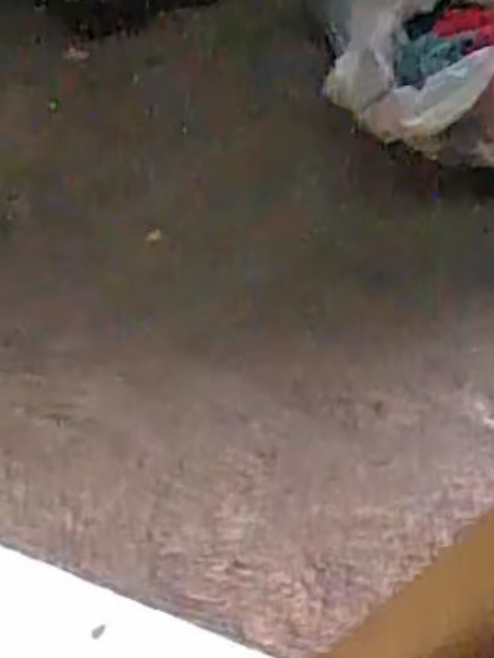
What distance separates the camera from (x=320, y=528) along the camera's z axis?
1482mm

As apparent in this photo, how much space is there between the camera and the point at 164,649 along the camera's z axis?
72.8 centimetres

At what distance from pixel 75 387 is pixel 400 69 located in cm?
67.8

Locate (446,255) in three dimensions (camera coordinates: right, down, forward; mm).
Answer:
(326, -120, 1726)

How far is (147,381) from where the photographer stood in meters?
1.597

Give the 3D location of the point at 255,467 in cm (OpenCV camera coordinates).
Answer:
(1.3, 19.7, 153.6)

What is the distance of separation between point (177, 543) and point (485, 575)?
3.379 ft

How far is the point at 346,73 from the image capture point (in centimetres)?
159.0

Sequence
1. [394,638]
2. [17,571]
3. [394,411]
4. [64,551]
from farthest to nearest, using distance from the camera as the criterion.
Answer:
[394,411]
[64,551]
[17,571]
[394,638]

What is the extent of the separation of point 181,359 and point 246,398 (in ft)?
0.368

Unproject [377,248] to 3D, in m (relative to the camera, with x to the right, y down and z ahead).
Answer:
(0.204, -0.126, 1.659)

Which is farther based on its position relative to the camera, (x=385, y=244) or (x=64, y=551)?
(x=385, y=244)

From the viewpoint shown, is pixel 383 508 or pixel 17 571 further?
pixel 383 508

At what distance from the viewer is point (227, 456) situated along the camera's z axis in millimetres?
1542

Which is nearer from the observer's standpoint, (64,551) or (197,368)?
(64,551)

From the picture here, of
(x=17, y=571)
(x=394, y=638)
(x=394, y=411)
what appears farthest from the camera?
(x=394, y=411)

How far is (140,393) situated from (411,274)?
1.559ft

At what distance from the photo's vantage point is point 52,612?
747 mm

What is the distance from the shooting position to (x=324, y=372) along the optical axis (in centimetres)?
166.3

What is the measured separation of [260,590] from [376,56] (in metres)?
0.789

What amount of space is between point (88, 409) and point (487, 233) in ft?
2.185

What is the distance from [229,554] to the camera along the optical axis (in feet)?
4.736

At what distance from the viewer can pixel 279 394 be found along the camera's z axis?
1615mm
